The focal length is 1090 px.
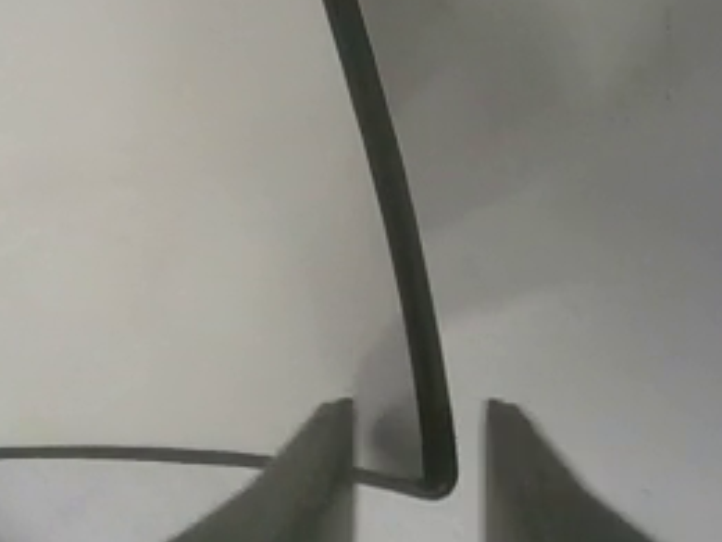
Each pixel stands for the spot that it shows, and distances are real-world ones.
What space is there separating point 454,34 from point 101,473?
20.1cm

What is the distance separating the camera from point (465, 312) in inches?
7.83

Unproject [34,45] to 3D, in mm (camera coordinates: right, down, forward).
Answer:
(-63, -44, 215)

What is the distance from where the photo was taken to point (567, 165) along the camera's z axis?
17.1 centimetres

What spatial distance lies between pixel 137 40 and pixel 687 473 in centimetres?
12.4

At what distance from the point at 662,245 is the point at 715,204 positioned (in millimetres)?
12

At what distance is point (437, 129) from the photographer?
7.25 inches

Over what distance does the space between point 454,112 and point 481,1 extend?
2.0 cm

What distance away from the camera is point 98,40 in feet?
0.67

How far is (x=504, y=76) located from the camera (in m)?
0.17

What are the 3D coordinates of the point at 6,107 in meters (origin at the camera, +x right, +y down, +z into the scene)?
(-0.073, -0.034, 0.228)

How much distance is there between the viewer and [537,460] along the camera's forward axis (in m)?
0.12

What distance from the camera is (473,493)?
8.69 inches

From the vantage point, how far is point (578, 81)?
0.16 m

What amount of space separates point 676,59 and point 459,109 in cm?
4.0

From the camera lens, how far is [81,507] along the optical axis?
342mm

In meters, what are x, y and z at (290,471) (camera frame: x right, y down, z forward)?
(-0.007, 0.021, 0.116)
